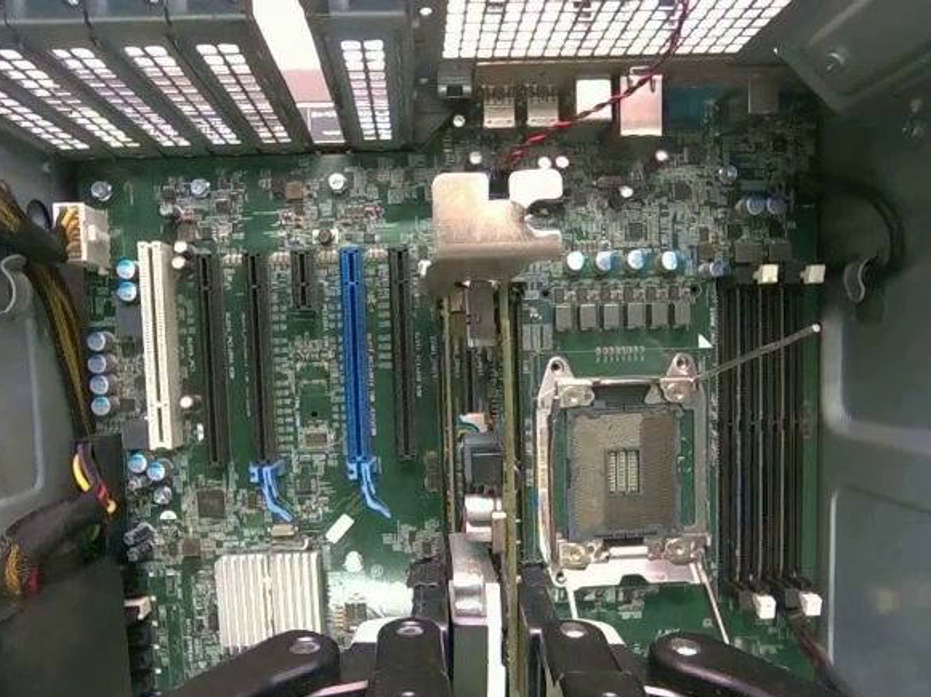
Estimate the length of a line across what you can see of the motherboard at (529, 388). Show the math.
Physical span ≈ 31.6 cm
Edges: (94, 402), (816, 379)
Span in the image = √((816 − 94)² + (402 − 379)²) = 722 px
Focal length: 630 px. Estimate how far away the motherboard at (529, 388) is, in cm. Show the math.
Depth = focal length × physical span ÷ span in the image = 630 × 31.6 ÷ 722 = 27.6 cm
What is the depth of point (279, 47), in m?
0.181
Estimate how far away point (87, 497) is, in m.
0.221
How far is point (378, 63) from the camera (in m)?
0.190
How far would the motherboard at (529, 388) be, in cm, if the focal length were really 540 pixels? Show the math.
Depth = focal length × physical span ÷ span in the image = 540 × 31.6 ÷ 722 = 23.6 cm
